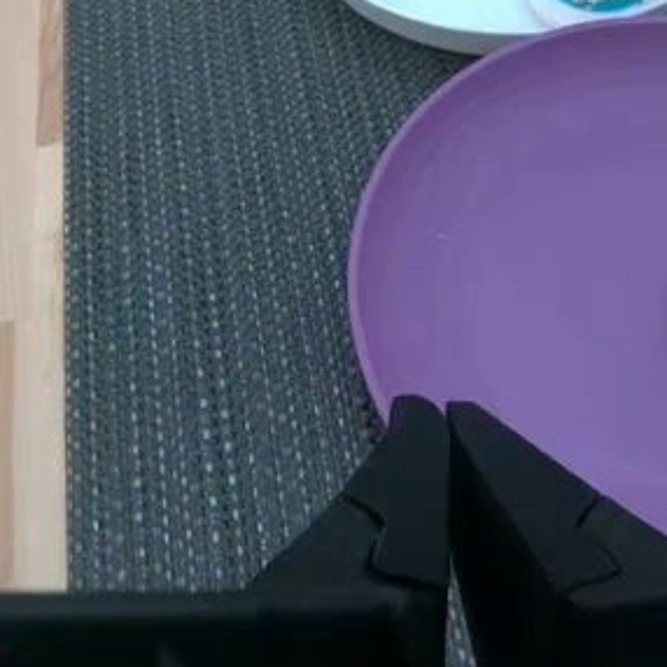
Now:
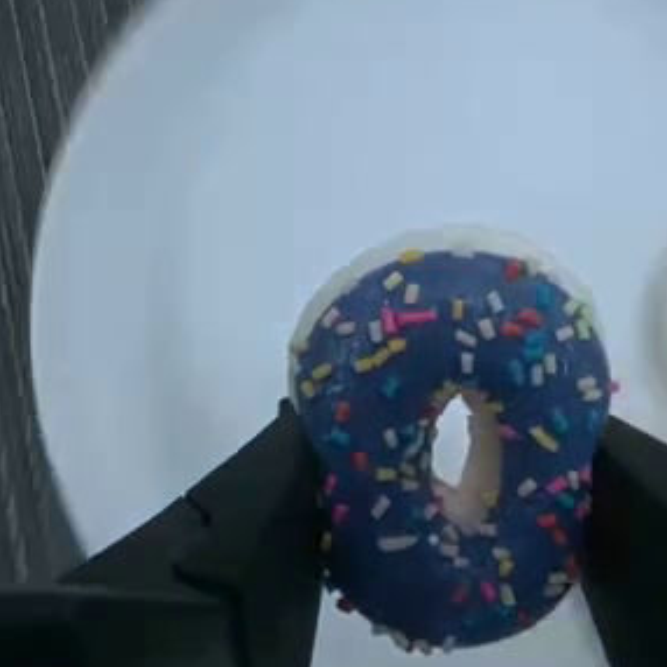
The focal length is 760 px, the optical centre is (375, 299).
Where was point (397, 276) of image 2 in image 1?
out of view
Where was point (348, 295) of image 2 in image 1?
out of view
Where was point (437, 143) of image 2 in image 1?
out of view
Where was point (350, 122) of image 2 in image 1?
out of view
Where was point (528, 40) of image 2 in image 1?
out of view
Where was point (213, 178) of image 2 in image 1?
out of view
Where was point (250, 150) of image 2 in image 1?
out of view
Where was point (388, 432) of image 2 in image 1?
out of view
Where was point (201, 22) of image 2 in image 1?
out of view
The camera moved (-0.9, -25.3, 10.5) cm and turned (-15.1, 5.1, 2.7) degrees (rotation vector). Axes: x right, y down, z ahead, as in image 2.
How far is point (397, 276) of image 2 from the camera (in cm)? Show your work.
Same point in image 1: out of view, so can't triangulate
Depth by eye ≈ 8.7 cm
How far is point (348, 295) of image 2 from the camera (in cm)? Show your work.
Same point in image 1: out of view, so can't triangulate
Depth by eye ≈ 8.9 cm
